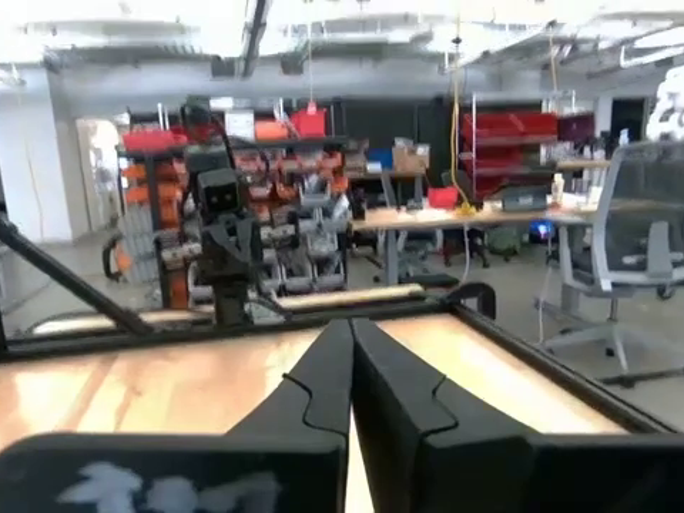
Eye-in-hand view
| the spot at x=278, y=42-the spot at x=460, y=268 closer to camera | the spot at x=460, y=268 |
| 3D dist the spot at x=413, y=181 to the spot at x=607, y=56 | 297 centimetres |
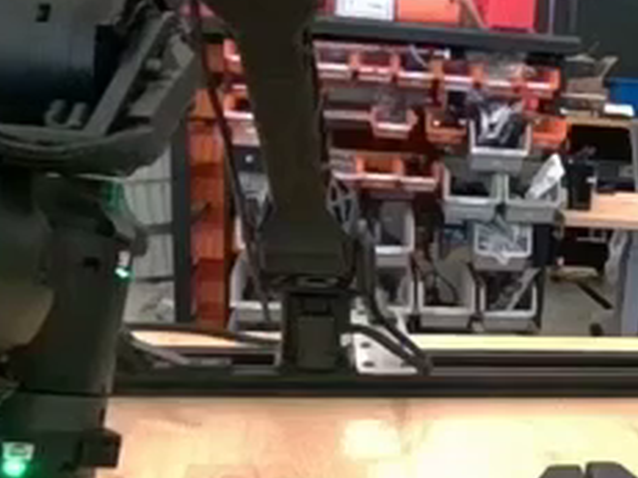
| the spot at x=252, y=424-the spot at x=446, y=89 closer to camera | the spot at x=252, y=424 |
| 3D dist the spot at x=31, y=404 to the spot at x=517, y=230 | 185 centimetres |
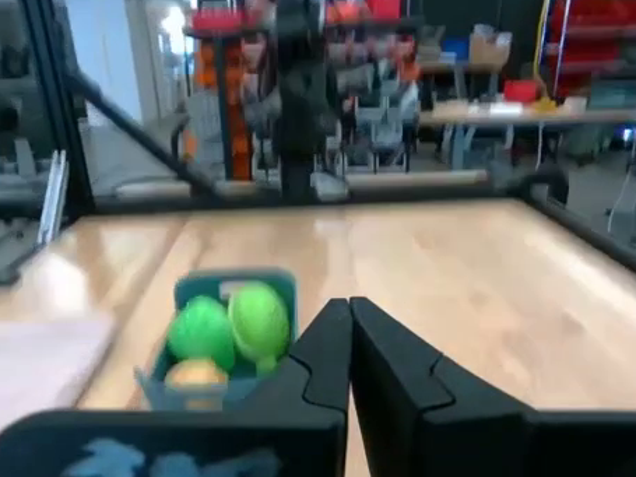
| the spot at x=561, y=336-the spot at x=429, y=108 closer to camera | the spot at x=561, y=336 |
| 3D dist the spot at x=215, y=367 to the spot at x=501, y=73 | 362 centimetres |
